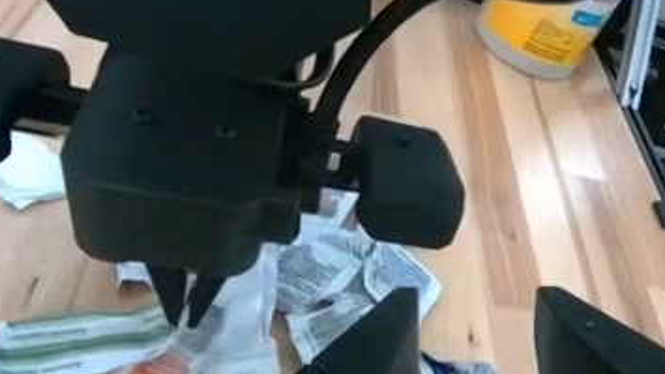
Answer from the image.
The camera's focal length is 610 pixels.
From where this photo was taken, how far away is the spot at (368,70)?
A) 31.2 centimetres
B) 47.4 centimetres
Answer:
B
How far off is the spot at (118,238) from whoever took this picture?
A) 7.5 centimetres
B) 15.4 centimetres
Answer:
B
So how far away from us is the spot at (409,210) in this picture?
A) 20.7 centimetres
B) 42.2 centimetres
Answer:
A
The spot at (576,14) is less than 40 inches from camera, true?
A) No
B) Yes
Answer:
B
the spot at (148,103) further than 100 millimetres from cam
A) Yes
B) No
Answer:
A
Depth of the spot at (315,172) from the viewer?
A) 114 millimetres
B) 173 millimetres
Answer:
B
